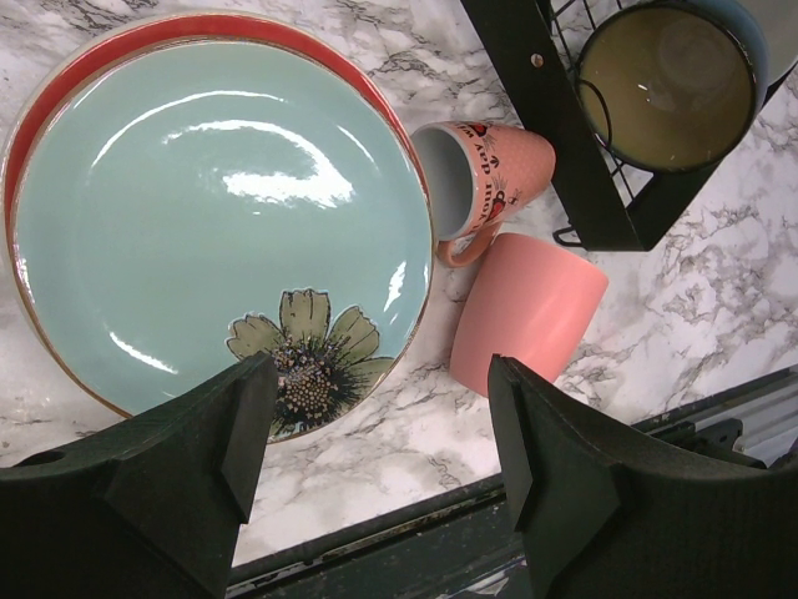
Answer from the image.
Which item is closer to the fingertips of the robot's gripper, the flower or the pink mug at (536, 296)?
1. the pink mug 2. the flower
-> 2.
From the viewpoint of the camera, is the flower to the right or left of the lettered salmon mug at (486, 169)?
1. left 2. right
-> 1.
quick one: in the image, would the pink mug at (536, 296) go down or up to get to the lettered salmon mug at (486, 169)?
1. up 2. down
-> 1.
